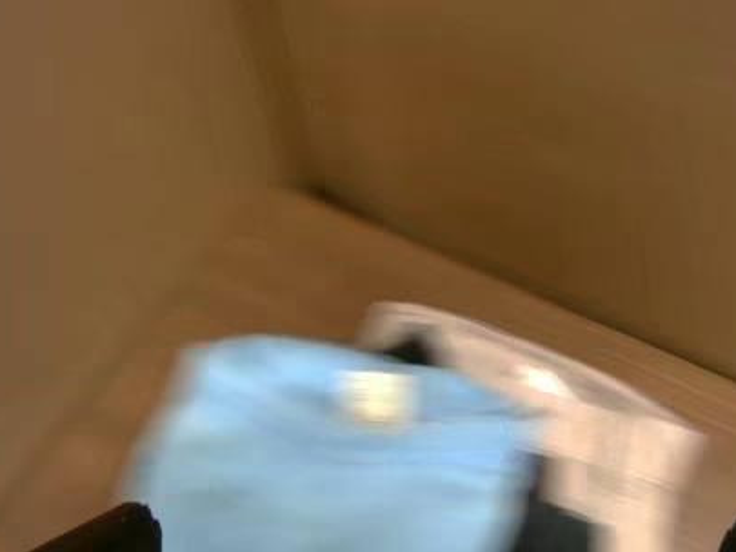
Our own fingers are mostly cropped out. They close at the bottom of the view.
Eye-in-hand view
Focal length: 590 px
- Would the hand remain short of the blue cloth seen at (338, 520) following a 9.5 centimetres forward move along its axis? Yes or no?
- yes
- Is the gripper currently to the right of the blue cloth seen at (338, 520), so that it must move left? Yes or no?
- yes
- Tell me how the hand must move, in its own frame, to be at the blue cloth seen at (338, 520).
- left by 5.7 centimetres, down by 16.4 centimetres and forward by 17.2 centimetres
